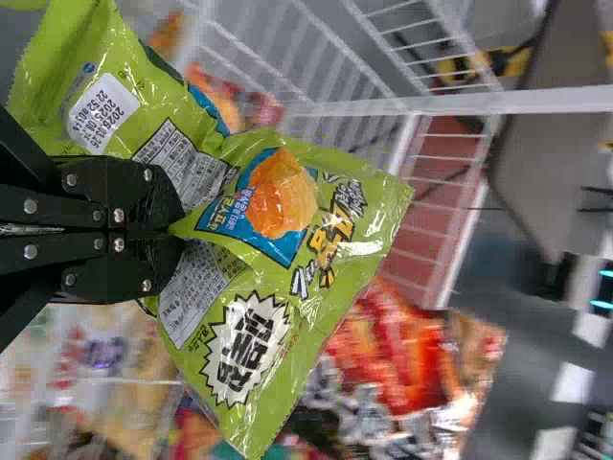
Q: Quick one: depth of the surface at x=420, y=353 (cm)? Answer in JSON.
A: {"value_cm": 28.5}
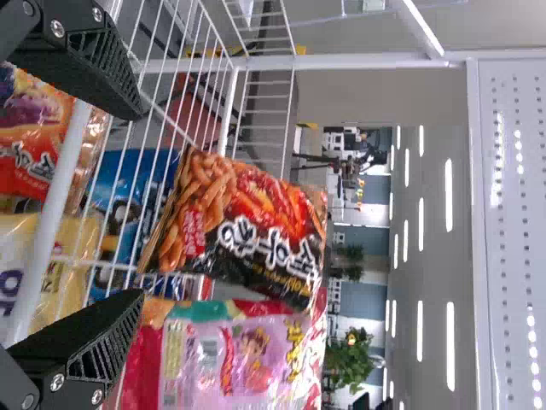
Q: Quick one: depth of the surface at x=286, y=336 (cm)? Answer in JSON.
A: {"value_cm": 37.5}
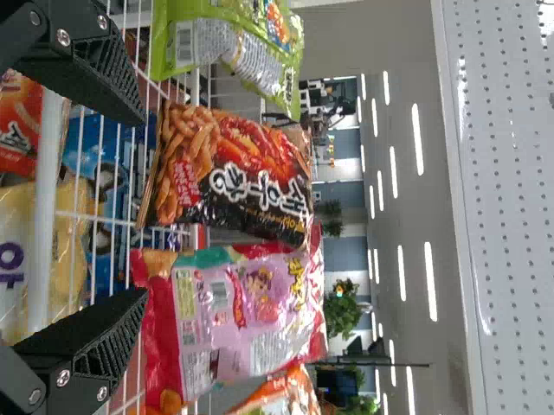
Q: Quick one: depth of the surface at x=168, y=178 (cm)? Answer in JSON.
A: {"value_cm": 35.0}
